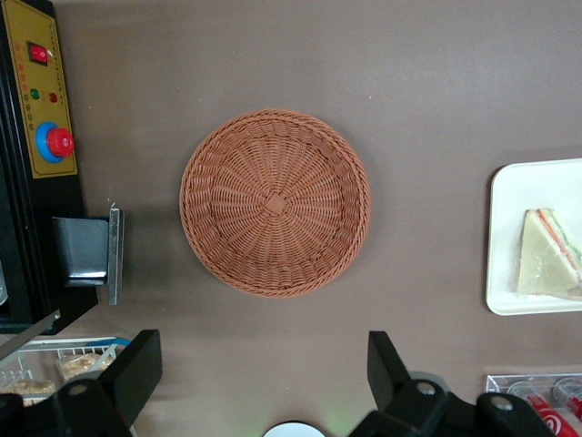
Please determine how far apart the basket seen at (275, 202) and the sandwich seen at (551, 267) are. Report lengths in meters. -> 0.480m
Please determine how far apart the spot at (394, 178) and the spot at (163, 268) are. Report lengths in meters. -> 0.430m
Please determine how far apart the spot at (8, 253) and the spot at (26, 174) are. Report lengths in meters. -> 0.107m
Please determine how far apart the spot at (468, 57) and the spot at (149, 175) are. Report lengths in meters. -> 0.539m
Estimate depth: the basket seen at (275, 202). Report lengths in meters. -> Depth: 0.581m.
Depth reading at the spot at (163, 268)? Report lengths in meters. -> The camera is 0.631m from the spot at (163, 268).
